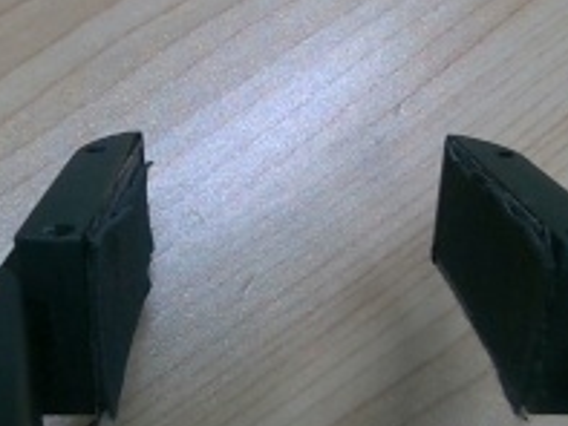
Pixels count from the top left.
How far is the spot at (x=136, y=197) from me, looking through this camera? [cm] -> approximately 8.6 centimetres
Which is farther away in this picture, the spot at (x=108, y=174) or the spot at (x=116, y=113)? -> the spot at (x=116, y=113)
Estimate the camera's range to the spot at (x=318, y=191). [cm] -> approximately 12.2 centimetres
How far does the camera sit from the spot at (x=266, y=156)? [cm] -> approximately 12.2 centimetres
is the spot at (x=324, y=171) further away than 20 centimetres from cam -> no
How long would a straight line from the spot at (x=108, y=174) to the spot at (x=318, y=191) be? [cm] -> approximately 5.2 centimetres
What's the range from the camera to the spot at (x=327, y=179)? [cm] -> approximately 12.3 centimetres
